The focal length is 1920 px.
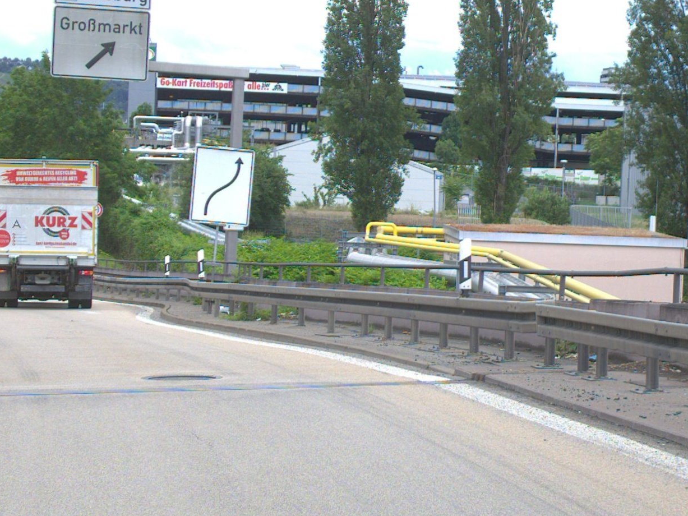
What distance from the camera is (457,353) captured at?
22.6m

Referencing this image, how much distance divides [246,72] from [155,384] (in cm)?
3759

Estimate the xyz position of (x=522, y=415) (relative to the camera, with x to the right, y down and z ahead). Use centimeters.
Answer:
(144, 125, 1540)

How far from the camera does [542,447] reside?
43.2 ft

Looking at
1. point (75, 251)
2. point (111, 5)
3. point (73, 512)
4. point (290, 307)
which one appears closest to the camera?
point (73, 512)

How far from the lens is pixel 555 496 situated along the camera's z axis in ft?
35.5

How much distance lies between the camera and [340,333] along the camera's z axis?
27655 mm

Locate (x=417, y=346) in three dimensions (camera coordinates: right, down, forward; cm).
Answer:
(92, 110, 2400)

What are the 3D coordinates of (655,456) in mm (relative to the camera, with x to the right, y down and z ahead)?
(2047, 1297, 12618)

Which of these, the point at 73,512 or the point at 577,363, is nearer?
the point at 73,512

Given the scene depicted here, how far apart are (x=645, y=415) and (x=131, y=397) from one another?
4946 millimetres

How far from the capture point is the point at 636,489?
11.0 m

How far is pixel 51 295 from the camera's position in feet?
154

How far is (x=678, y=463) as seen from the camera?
12.2 m

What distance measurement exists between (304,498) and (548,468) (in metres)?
1.94

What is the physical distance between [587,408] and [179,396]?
12.6 feet

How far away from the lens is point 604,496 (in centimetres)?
1077

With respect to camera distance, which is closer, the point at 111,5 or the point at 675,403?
the point at 675,403

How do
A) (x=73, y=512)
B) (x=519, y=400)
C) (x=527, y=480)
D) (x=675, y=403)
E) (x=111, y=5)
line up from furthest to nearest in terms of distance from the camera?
(x=111, y=5) → (x=519, y=400) → (x=675, y=403) → (x=527, y=480) → (x=73, y=512)

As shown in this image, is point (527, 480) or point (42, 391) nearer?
point (527, 480)

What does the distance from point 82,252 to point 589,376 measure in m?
28.3

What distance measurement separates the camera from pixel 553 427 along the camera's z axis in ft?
47.6

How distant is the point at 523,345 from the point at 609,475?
344 inches
